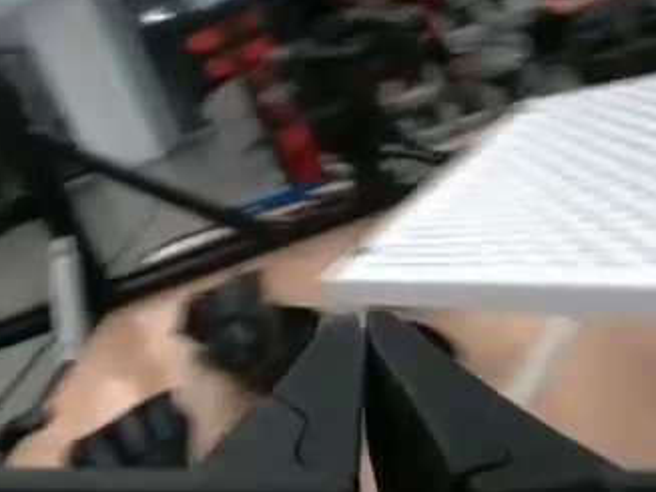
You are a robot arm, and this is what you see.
The surface at (x=468, y=316) appears at a camera distance of 48.4 cm.
The distance from the camera to the surface at (x=103, y=123) is 440.6 cm.
From the lens, the surface at (x=382, y=374) is about 8.5 cm away.
As the crow flies, the surface at (x=235, y=47) to the surface at (x=215, y=308) is 211.0 cm.
The depth of the surface at (x=482, y=171) is 33.4 cm.
Measured from the camera, the surface at (x=215, y=308) is 60.5 cm away.
Between the surface at (x=169, y=246) and the surface at (x=235, y=47), the one more in the foreground is the surface at (x=169, y=246).
